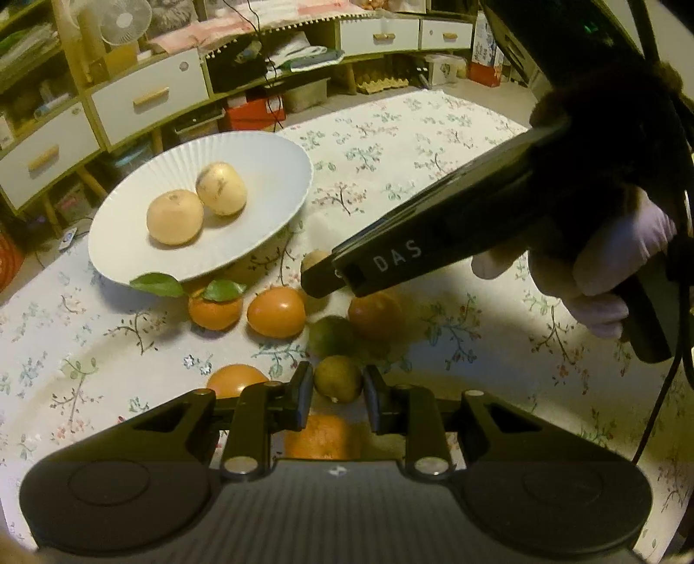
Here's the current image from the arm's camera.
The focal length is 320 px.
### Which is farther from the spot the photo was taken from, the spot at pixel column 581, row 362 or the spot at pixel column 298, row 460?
The spot at pixel column 581, row 362.

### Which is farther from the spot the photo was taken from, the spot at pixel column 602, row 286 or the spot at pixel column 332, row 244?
The spot at pixel column 332, row 244.

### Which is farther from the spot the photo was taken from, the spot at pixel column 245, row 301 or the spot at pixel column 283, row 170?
The spot at pixel column 283, row 170.

